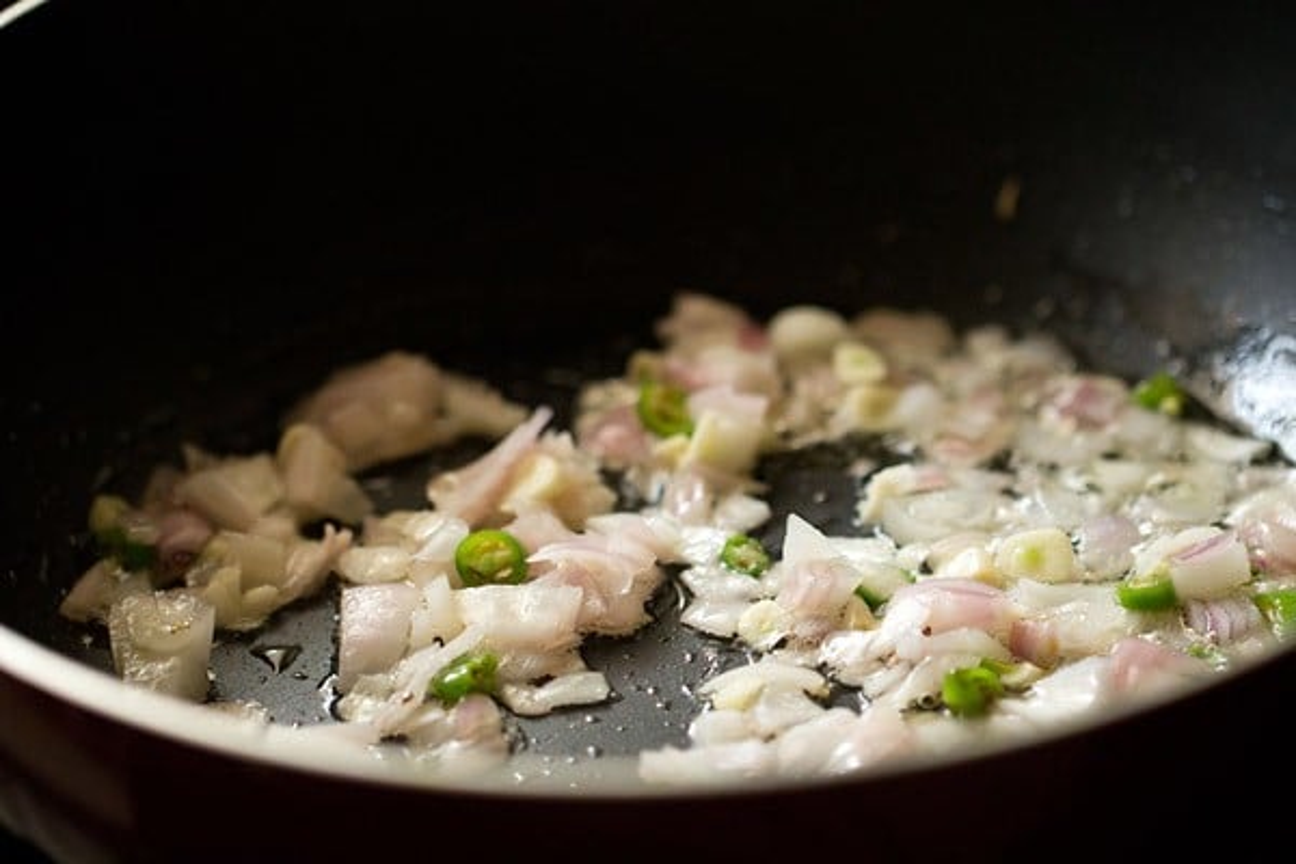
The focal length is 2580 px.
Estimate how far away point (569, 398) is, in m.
0.377
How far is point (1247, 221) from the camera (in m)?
0.369
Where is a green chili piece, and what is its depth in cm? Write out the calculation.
Location: (122, 532)
Endpoints: (96, 495), (147, 567)
Apparent span = √((147 − 96)² + (567 − 495)²) = 88 px
True span ≈ 1.2 cm
Distance from the camera = focal length × true span ÷ apparent span = 2580 × 1.2 ÷ 88 = 35.2 cm
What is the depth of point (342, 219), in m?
0.381
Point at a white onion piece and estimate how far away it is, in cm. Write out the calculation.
Location: (163, 642)
Endpoints: (122, 597), (208, 687)
Apparent span = √((208 − 122)² + (687 − 597)²) = 124 px
True span ≈ 1.6 cm
Distance from the camera = focal length × true span ÷ apparent span = 2580 × 1.6 ÷ 124 = 33.3 cm
